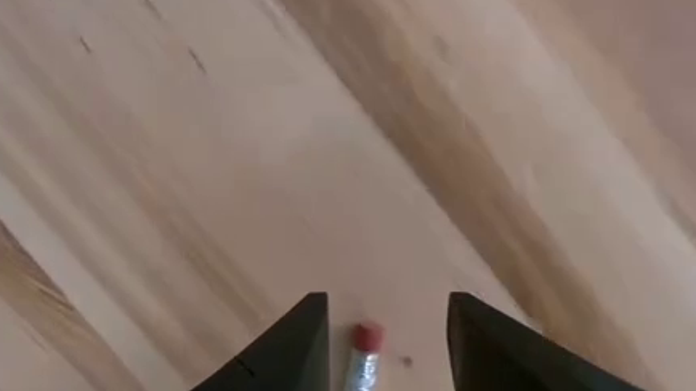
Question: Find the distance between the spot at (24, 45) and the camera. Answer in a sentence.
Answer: The camera depth at the spot at (24, 45) is 12.2 centimetres.

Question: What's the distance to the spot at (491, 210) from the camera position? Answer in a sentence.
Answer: The range from the camera to the spot at (491, 210) is 12.4 centimetres.

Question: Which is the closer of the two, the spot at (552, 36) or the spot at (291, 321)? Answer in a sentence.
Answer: Of the spot at (291, 321) and the spot at (552, 36), the one nearer the lens is the spot at (291, 321).

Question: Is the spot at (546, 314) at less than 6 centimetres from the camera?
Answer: Nope

